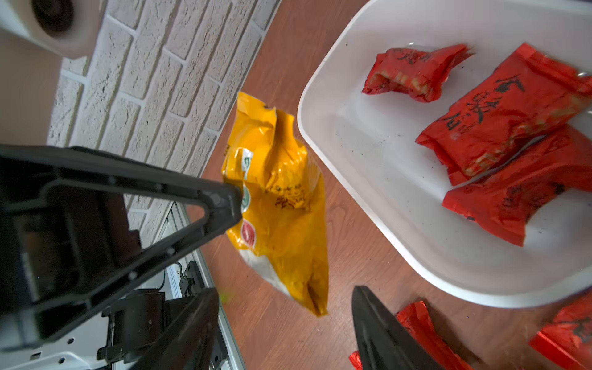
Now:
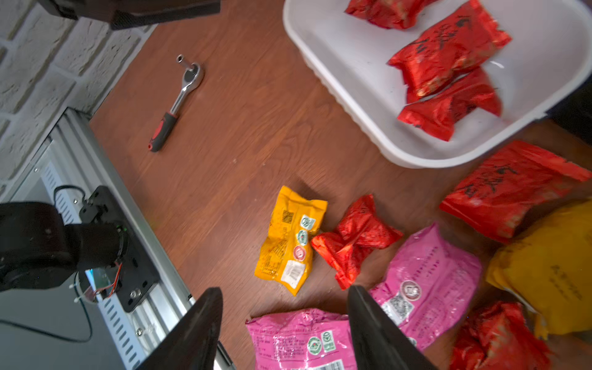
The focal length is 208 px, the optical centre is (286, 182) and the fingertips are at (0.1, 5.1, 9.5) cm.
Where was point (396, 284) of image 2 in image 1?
out of view
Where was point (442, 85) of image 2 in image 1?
[500, 160]
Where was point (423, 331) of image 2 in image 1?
out of view
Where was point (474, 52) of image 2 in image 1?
[544, 114]
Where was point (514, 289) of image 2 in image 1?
out of view
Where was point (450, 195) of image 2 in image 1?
[549, 329]
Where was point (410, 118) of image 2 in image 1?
[459, 207]
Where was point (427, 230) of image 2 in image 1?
out of view
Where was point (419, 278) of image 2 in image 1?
out of view
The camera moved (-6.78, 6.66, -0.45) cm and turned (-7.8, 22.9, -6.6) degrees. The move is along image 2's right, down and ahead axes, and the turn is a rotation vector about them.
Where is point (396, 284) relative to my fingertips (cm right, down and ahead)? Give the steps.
Same point in image 1: out of view, so can't triangulate
Depth ≈ 19.0 cm
Right of the camera ≈ 10.1 cm
Down from the camera ≈ 8.7 cm
Offset = (right, down, depth) - fingertips = (10.1, 8.7, 19.0) - (0.1, 5.1, 9.5) = (10.0, 3.6, 9.5) cm
If I closed now, would that point be between the fingertips? no
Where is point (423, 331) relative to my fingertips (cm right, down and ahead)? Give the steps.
Same point in image 1: out of view, so can't triangulate
Depth ≈ 18.2 cm
Right of the camera ≈ 12.1 cm
Down from the camera ≈ 12.2 cm
Offset = (right, down, depth) - fingertips = (12.1, 12.2, 18.2) - (0.1, 5.1, 9.5) = (12.0, 7.1, 8.7) cm
If I closed now, would that point be between the fingertips? no
